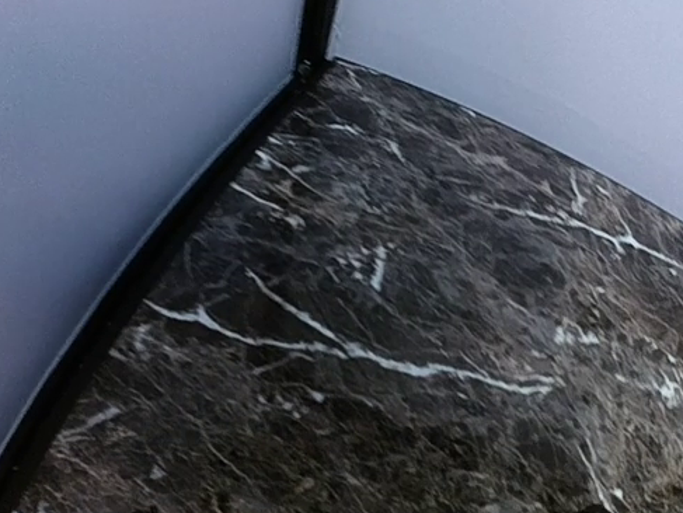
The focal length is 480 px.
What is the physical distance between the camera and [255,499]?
0.24 metres

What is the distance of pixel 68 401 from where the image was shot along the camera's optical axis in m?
0.25

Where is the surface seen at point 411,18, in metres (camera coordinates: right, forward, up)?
(0.073, 0.475, 0.258)

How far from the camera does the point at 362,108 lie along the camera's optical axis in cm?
45.9

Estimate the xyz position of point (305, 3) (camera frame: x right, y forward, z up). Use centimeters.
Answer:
(-4.2, 48.5, 28.1)

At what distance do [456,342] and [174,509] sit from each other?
0.21 meters

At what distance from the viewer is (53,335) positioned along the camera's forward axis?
28.4 cm

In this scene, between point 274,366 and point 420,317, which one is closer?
point 274,366

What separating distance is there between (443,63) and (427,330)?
322mm

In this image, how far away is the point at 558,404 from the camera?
0.30 metres

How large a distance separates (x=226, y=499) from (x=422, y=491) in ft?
0.37

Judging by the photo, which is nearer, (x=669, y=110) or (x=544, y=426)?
(x=544, y=426)

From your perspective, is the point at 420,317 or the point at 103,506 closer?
the point at 103,506

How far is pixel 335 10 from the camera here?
0.50 m

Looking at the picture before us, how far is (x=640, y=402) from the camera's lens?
0.31 m

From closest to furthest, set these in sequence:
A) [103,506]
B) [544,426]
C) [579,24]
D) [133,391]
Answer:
[103,506] → [133,391] → [544,426] → [579,24]

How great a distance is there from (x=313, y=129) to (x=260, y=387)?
244mm

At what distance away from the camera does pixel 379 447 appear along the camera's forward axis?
0.27 meters

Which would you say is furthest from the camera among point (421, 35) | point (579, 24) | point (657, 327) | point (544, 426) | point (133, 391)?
point (421, 35)

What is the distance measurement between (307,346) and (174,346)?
8.4 centimetres

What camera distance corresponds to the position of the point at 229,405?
26.8cm

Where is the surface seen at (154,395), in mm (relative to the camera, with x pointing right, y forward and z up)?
(-111, 263, -81)

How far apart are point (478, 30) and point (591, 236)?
0.789ft
